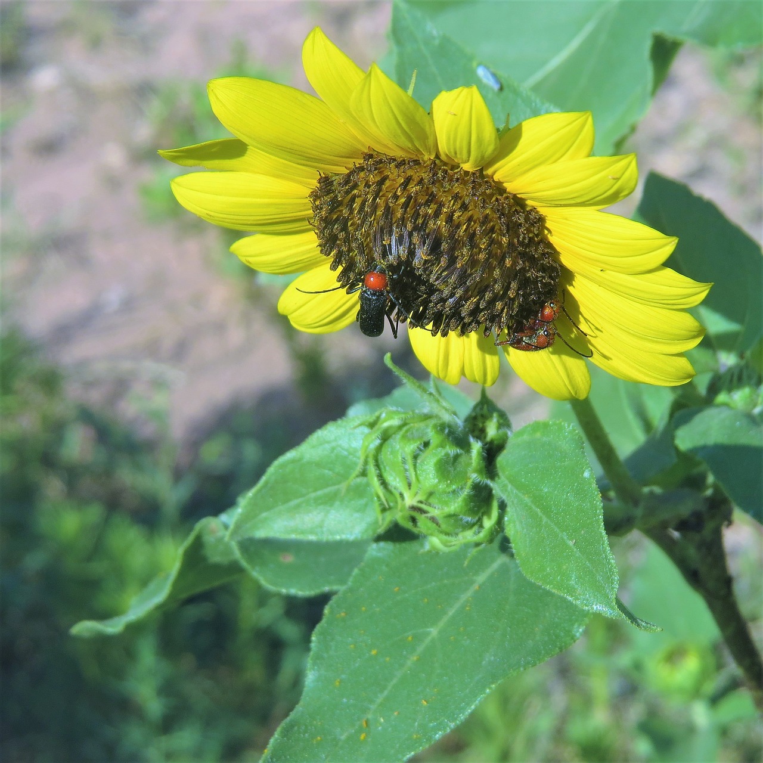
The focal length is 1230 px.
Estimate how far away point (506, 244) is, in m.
0.218
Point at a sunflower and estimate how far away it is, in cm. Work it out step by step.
Pixel: (446, 226)
Edges: (171, 150), (701, 334)
Apparent size = √((701 − 171)² + (334 − 150)²) = 561 px
Physical size ≈ 10.0 cm
Depth = focal length × physical size ÷ apparent size = 1230 × 10.0 ÷ 561 = 21.9 cm
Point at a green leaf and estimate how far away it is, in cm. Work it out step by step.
Pixel: (558, 515)
Edges: (527, 425), (590, 610)
Apparent size = √((590 − 527)² + (610 − 425)²) = 195 px
Physical size ≈ 3.2 cm
Depth = focal length × physical size ÷ apparent size = 1230 × 3.2 ÷ 195 = 20.2 cm
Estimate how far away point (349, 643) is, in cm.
22.9
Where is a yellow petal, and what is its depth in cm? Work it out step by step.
Pixel: (239, 161)
Edges: (157, 152), (318, 173)
Apparent size = √((318 − 157)² + (173 − 152)²) = 162 px
Physical size ≈ 2.9 cm
Depth = focal length × physical size ÷ apparent size = 1230 × 2.9 ÷ 162 = 22.0 cm
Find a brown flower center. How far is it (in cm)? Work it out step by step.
Pixel: (438, 242)
Edges: (312, 191), (557, 292)
Apparent size = √((557 − 312)² + (292 − 191)²) = 265 px
Physical size ≈ 4.8 cm
Depth = focal length × physical size ÷ apparent size = 1230 × 4.8 ÷ 265 = 22.3 cm
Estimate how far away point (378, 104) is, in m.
0.197
